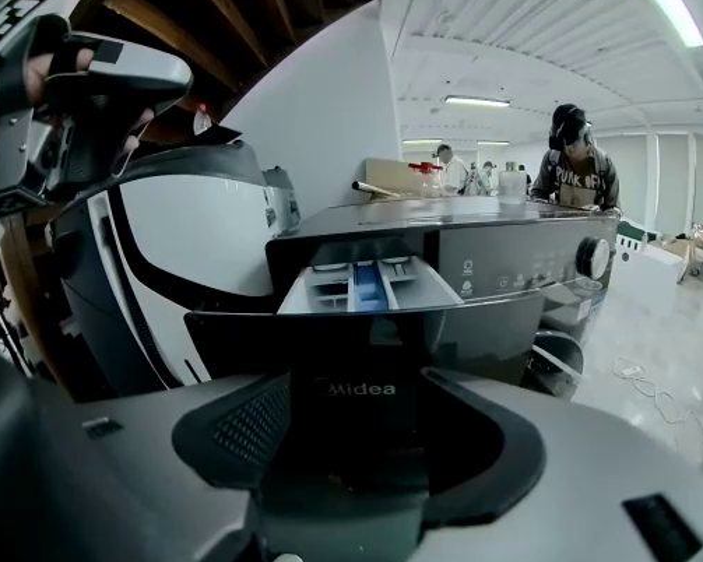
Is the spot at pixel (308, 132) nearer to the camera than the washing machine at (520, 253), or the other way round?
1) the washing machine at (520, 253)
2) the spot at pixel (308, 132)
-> 1
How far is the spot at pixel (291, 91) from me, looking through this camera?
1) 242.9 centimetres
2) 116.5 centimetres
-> 2
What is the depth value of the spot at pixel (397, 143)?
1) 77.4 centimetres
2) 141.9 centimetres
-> 2
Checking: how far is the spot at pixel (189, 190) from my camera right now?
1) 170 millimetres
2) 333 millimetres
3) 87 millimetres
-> 2
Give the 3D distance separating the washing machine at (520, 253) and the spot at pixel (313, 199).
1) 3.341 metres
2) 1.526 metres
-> 2
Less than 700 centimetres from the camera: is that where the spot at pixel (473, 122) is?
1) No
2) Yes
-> 2
